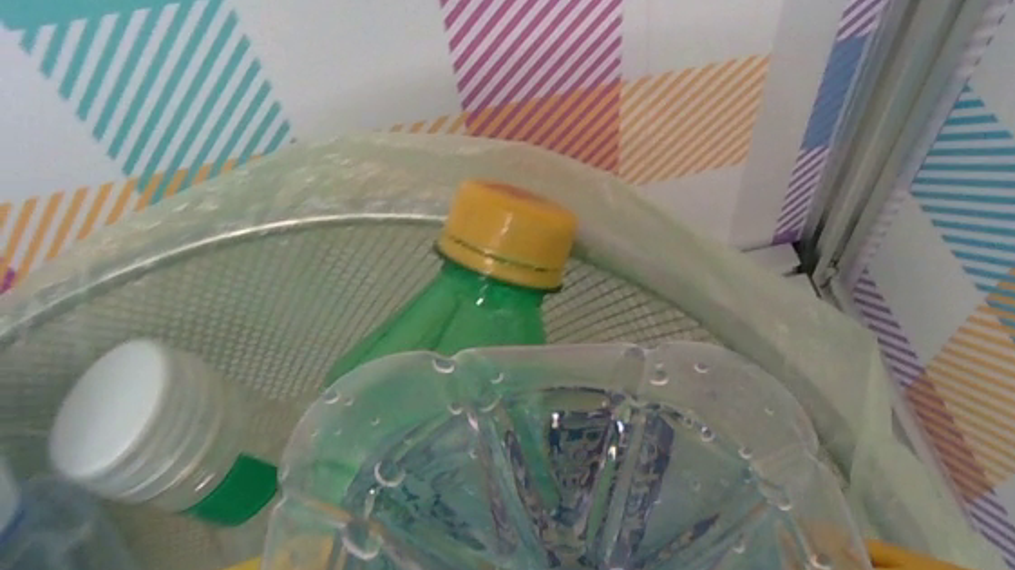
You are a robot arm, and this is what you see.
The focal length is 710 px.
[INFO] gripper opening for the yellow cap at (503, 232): 3 centimeters
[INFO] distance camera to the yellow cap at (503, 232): 16 centimeters
